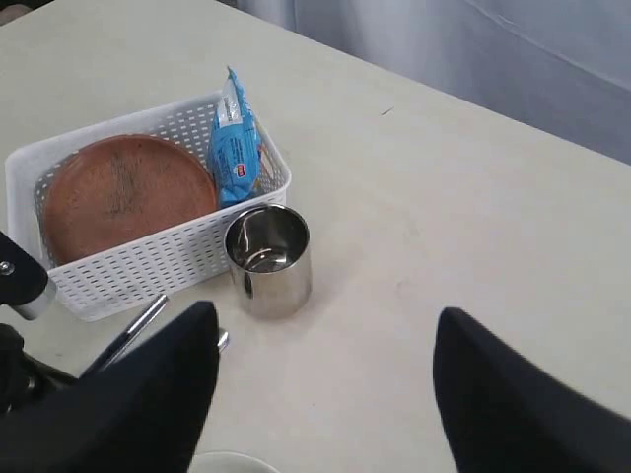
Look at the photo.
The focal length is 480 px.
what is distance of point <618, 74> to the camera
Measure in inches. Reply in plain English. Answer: Point <618, 74> has a depth from the camera of 29.5 inches.
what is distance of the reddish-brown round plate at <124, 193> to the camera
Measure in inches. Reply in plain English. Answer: The reddish-brown round plate at <124, 193> has a depth from the camera of 17.7 inches.
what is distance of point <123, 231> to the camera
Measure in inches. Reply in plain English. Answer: Point <123, 231> has a depth from the camera of 17.3 inches.
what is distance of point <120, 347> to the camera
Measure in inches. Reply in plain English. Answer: Point <120, 347> has a depth from the camera of 15.7 inches.
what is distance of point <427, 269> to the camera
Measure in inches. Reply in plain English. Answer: Point <427, 269> has a depth from the camera of 17.6 inches.
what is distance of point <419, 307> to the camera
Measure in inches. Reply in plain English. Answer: Point <419, 307> has a depth from the camera of 16.6 inches.
